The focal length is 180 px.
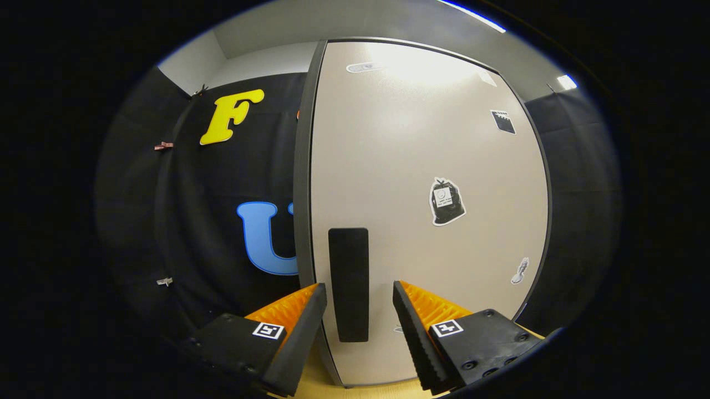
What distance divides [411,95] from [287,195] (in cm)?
55.3

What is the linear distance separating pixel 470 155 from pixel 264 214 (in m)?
0.63

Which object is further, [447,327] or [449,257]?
[449,257]

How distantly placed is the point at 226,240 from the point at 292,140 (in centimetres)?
51.4

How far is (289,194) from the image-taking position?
2.001ft

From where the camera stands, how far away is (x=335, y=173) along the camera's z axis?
0.535 feet

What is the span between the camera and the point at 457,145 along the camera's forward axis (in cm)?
16.8

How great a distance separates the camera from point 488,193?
169 mm

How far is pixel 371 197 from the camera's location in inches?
6.48

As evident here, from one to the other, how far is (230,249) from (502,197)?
0.80 m

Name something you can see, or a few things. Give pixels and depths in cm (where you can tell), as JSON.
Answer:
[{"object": "dark bag-shaped sticker", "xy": [446, 201], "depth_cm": 16.7}, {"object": "dark edge strip", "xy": [302, 166], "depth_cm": 15.9}, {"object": "dark upright handle", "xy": [348, 284]}]

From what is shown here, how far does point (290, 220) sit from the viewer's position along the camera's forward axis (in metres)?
0.61

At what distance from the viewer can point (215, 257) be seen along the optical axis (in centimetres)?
53.3

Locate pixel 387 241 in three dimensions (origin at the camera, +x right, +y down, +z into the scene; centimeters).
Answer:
(2.5, 3.7, 16.4)

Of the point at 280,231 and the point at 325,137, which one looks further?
the point at 280,231

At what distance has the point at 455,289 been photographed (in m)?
0.17

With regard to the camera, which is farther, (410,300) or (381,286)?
(381,286)

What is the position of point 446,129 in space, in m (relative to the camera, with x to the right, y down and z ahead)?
(0.096, -0.099, 0.169)
